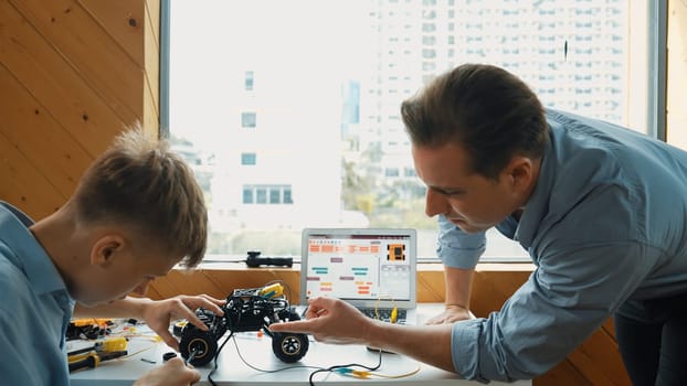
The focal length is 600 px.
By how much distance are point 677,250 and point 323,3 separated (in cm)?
158

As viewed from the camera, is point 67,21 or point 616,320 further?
point 67,21

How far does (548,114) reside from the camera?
1.28 meters

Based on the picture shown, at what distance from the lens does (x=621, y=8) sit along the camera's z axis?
7.63 feet

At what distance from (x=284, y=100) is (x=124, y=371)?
1.20 meters

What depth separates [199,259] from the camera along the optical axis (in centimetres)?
110

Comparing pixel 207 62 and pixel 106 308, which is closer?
pixel 106 308

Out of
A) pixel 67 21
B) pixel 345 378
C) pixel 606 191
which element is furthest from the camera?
pixel 67 21

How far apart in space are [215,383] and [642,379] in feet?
3.22

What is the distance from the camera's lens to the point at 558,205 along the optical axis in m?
1.10

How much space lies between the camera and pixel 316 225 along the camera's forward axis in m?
2.27

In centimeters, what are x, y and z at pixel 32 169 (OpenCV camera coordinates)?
(-104, -8, 201)

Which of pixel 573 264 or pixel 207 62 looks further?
pixel 207 62

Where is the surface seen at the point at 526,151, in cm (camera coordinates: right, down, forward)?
(33, -8, 109)

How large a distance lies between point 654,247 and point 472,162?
345 mm

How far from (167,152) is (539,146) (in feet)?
2.20

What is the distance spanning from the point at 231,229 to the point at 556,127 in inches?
55.4

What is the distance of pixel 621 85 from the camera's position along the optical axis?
232 cm

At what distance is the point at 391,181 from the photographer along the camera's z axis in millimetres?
2262

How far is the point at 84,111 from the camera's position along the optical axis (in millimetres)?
2004

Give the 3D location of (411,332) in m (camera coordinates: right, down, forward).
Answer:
(0.14, 0.29, 1.25)

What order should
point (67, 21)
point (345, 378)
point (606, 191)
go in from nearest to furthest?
point (606, 191)
point (345, 378)
point (67, 21)

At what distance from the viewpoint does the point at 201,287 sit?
2033 millimetres
